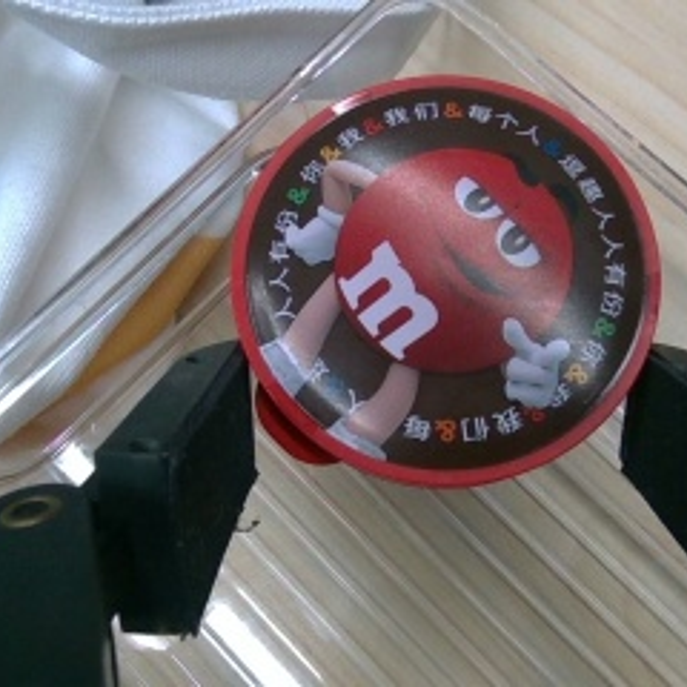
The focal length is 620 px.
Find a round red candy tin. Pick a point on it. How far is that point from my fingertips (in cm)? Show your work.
Where the fingertips would meet: at (434, 379), depth ≈ 11.2 cm
Round red candy tin: at (447, 279), depth ≈ 7.7 cm
Forward = object depth - fingertip depth = 7.7 - 11.2 = -3.5 cm
Right of the fingertips ≈ -0.1 cm
Down from the fingertips ≈ -1.4 cm
Straight-line distance = √(forward² + right² + down²) = √((-3.5)² + (-0.1)² + (-1.4)²) = 3.8 cm
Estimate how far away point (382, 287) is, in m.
0.08
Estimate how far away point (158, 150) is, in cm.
15.1
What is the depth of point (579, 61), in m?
0.19
